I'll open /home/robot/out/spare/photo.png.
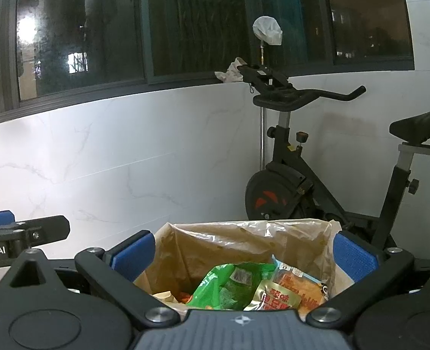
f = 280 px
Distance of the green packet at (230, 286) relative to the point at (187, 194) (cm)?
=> 114.7
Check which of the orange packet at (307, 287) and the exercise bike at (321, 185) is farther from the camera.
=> exercise bike
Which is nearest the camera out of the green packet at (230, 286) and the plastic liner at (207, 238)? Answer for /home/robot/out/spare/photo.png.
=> green packet
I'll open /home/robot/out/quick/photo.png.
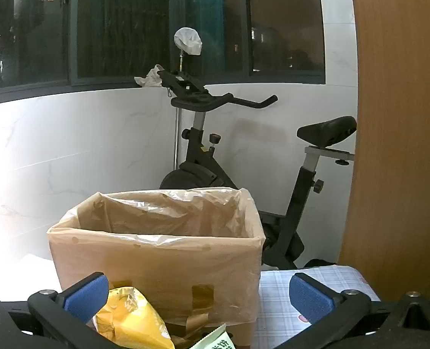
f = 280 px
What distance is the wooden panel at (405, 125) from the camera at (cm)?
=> 56.8
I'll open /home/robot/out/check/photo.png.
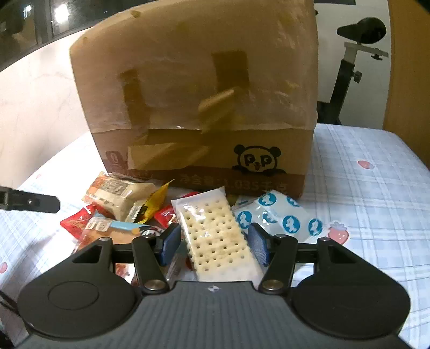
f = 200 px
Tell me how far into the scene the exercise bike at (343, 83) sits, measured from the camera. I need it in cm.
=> 69.8
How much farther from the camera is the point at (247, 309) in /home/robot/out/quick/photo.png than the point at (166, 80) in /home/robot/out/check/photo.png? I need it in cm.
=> 19.6
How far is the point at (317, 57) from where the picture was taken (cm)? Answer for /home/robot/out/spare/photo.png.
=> 145.0
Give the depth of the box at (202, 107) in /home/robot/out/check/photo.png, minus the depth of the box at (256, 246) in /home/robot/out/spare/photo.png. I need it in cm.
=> -30.4
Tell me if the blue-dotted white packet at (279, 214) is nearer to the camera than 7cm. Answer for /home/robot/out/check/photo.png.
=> no
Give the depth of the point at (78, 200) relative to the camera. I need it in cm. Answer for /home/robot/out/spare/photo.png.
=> 115.2
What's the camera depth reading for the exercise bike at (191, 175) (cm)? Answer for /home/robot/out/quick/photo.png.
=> 144.7
